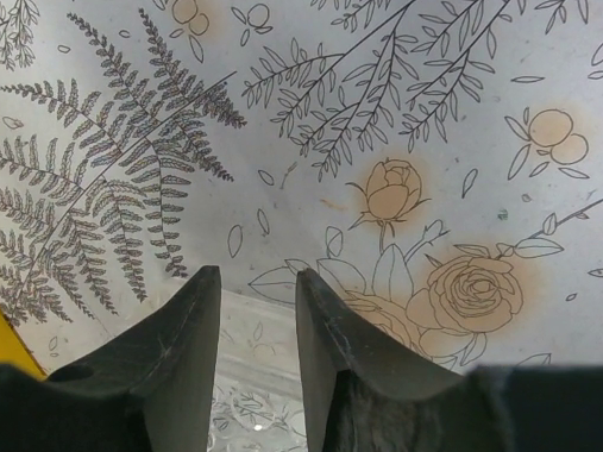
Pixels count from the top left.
Question: How far does the camera sit from the spot at (272, 427)?
Answer: Looks like 20.0 cm.

Question: Identify whichever of the spot at (209, 340) and the spot at (473, 265) lies farther from the camera.
Answer: I'd go with the spot at (473, 265).

Question: which is deeper the spot at (565, 18) or the spot at (39, 67)
Answer: The farther one is the spot at (39, 67).

